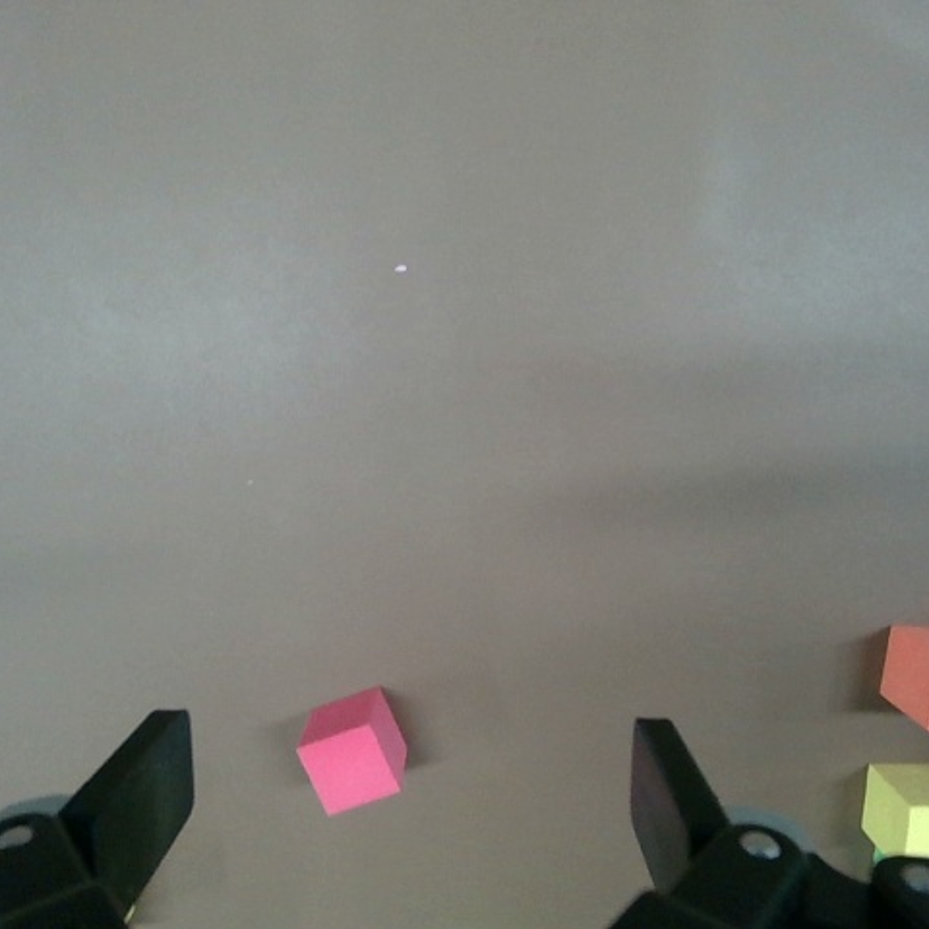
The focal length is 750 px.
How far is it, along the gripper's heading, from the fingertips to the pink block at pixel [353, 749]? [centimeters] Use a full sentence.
The forward offset of the pink block at pixel [353, 749] from the gripper's fingertips along the gripper's pointing direction is 37.3cm.
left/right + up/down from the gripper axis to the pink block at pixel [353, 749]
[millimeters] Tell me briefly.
The gripper should go 70mm to the left and 175mm down.
